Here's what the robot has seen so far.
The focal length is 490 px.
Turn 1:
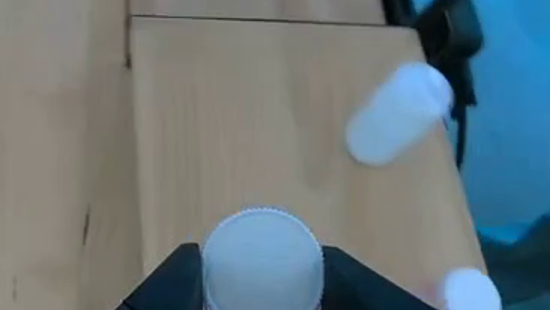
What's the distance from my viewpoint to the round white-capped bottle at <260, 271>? Depth: 100 millimetres.
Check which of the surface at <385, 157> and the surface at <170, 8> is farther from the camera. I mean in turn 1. The surface at <170, 8>.
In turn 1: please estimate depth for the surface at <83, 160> Its depth is about 296 millimetres.
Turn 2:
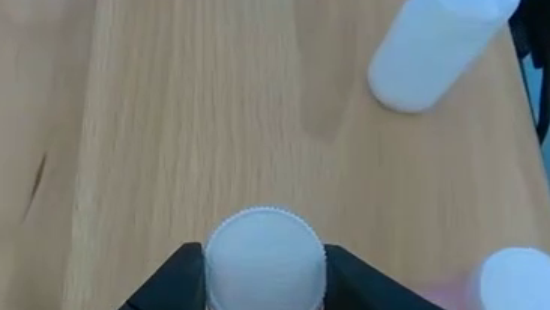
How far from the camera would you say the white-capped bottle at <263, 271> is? Looks like 100 millimetres.
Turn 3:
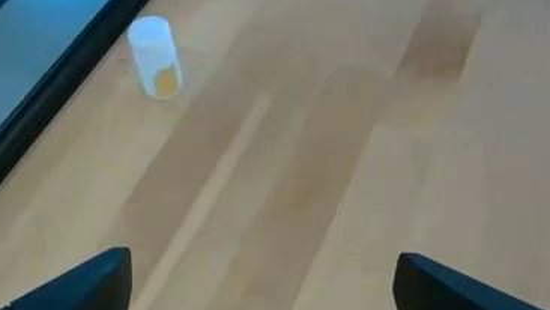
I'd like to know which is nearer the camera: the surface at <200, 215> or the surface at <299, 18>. I'd say the surface at <200, 215>.
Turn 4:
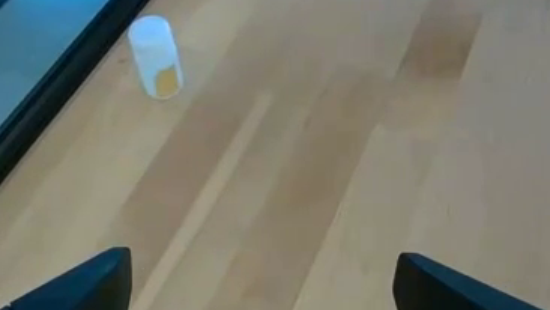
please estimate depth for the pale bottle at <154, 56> Roughly 367 millimetres.
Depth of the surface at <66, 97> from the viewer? Approximately 403 millimetres.
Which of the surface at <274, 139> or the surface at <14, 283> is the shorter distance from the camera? Going with the surface at <14, 283>.
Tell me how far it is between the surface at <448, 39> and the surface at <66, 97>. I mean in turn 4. I'd say 329 millimetres.
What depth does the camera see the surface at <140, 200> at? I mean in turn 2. Its depth is about 186 millimetres.
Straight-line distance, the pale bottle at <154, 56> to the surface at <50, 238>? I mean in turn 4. Estimated: 156 millimetres.
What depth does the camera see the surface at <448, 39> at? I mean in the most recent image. It's about 439 millimetres away.
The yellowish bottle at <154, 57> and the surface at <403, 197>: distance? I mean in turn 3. They're about 210 millimetres apart.
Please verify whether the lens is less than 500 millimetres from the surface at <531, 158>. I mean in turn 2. Yes.
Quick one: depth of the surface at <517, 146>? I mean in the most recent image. It's 377 millimetres away.
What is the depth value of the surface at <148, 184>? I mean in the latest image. It's about 359 millimetres away.
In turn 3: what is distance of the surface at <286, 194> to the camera Roughly 354 millimetres.
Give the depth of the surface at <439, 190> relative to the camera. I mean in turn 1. It's about 308 millimetres away.
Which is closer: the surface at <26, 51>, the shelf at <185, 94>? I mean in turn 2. The shelf at <185, 94> is the nearer one.
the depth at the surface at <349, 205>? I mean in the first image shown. The surface at <349, 205> sits about 286 millimetres away.
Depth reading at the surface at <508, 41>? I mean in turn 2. Maybe 250 millimetres.
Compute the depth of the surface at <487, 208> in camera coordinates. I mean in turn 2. Approximately 210 millimetres.
